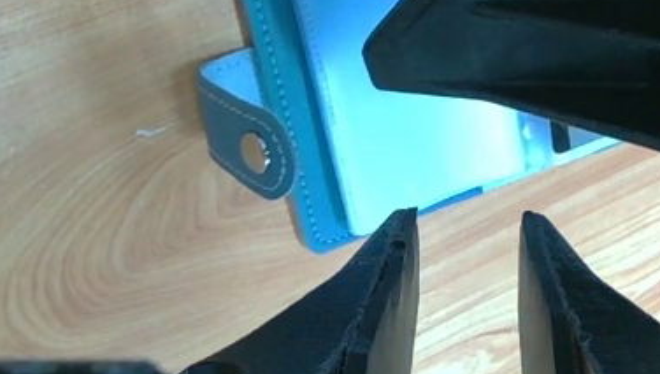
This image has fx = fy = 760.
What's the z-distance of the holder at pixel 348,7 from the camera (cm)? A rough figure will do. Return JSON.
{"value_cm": 20}
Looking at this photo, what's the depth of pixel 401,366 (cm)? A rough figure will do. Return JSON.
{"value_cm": 11}
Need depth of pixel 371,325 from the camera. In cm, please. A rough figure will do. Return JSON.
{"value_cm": 9}
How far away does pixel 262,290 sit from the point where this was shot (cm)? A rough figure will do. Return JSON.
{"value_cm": 23}
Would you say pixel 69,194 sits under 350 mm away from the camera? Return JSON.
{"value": true}
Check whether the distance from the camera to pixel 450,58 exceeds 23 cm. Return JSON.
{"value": false}
